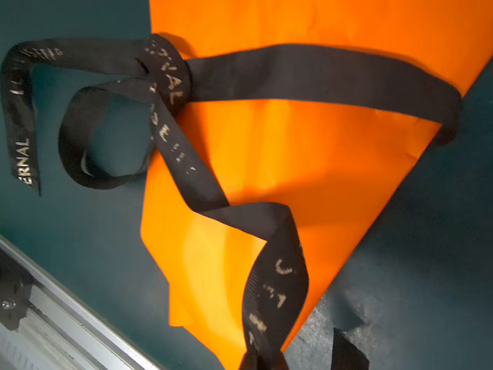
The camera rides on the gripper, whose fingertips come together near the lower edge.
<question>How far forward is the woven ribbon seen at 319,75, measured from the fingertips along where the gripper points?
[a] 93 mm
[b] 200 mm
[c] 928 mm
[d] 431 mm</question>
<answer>[a] 93 mm</answer>
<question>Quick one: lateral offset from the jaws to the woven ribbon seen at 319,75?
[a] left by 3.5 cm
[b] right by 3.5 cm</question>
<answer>[b] right by 3.5 cm</answer>
